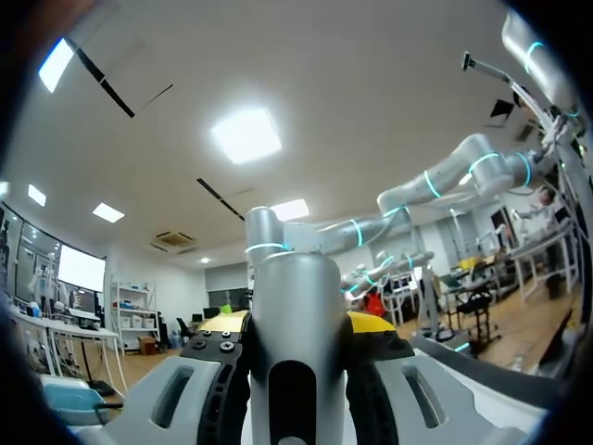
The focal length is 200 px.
what is distance of the point at <384, 142> to the camera Maybe 2.19 m.
Which one's nearer, the point at <196, 242> or the point at <433, 235>? The point at <196, 242> is in front.
How far is the point at <422, 158> from me, looking through this camera? 2.48 m, roughly.
Can you see whether the point at <435, 107> or the point at <155, 313> is farther from the camera? It's the point at <155, 313>.
What's the distance to the point at <233, 146> from the camera position? Roughly 1.88 m from the viewpoint.
